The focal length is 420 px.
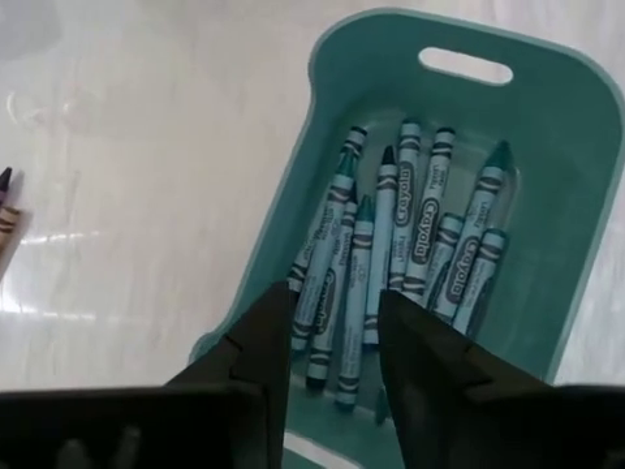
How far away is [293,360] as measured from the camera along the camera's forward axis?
0.185 m

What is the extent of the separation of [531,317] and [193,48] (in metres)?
0.206

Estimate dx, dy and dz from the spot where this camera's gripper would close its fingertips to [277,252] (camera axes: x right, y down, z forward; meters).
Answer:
(-0.021, -0.011, 0.069)

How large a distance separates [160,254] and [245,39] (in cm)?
12.1

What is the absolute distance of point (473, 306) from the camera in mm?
174

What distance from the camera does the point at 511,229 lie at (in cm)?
17.9

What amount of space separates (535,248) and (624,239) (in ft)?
0.172

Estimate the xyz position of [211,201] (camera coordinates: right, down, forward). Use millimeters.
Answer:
(-51, -17, 209)

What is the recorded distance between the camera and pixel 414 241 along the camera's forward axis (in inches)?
7.15

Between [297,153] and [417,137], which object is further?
[417,137]

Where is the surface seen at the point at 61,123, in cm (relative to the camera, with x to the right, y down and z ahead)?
(-14.2, -6.3, 23.0)

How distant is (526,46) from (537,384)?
0.398ft

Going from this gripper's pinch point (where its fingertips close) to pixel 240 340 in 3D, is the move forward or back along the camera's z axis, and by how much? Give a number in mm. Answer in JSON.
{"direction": "back", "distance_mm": 37}

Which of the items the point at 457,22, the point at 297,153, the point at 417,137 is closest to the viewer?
the point at 457,22

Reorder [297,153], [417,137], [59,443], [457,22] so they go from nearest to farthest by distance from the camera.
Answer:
[59,443] < [457,22] < [297,153] < [417,137]

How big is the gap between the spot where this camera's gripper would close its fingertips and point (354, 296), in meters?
0.074

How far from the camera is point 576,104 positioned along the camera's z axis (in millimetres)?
142

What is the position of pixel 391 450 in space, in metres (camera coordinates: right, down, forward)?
(0.029, 0.081, 0.156)

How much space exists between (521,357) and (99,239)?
0.201m

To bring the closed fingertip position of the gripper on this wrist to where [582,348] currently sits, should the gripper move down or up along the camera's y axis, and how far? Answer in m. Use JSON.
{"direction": "down", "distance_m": 0.028}

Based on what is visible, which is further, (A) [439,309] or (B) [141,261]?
(B) [141,261]

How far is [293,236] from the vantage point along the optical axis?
185 millimetres

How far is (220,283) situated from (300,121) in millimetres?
89

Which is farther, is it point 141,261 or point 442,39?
point 141,261

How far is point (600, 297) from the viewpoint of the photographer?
0.177 metres

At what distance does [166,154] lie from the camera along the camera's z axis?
0.217 m

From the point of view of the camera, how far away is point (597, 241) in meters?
0.123
